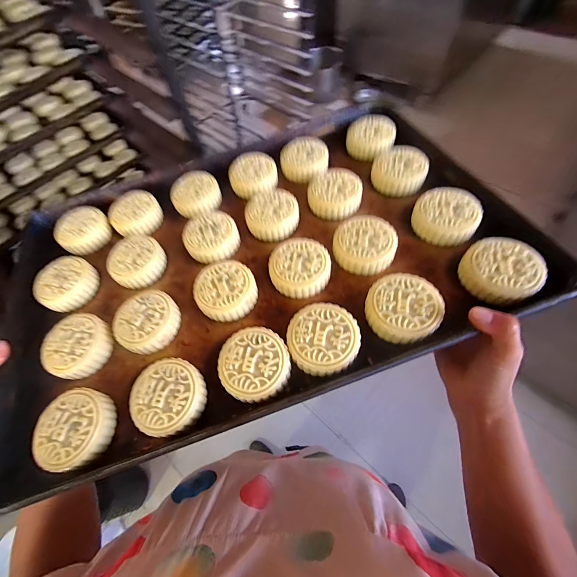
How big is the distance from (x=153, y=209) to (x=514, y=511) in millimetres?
542

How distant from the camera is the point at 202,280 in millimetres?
336

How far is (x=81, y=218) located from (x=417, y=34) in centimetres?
271.1

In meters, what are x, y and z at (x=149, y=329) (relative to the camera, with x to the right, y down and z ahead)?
(-0.154, 0.045, 0.307)

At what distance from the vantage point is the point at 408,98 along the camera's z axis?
2356 millimetres

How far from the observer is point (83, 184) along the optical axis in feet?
3.25

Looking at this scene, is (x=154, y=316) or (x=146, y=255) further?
(x=146, y=255)

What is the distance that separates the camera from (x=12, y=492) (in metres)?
0.24

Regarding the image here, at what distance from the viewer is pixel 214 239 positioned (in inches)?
14.59

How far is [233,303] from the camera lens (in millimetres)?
319

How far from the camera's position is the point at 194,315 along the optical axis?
0.34m

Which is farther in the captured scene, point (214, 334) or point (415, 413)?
point (415, 413)

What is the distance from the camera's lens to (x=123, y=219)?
40.7 centimetres

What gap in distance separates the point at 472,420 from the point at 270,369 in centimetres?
22.4

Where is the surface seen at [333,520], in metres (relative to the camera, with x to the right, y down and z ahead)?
(0.039, 0.204, 0.256)

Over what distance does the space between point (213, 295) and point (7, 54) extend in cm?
106.3

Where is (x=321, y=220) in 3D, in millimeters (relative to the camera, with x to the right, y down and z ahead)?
(45, -95, 411)

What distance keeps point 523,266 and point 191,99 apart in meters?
2.42

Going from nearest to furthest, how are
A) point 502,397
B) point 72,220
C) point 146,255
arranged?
point 502,397
point 146,255
point 72,220

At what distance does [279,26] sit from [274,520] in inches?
116.53

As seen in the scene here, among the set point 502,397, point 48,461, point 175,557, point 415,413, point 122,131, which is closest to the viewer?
point 175,557

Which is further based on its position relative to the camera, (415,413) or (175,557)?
(415,413)

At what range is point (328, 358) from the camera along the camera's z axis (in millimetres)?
276
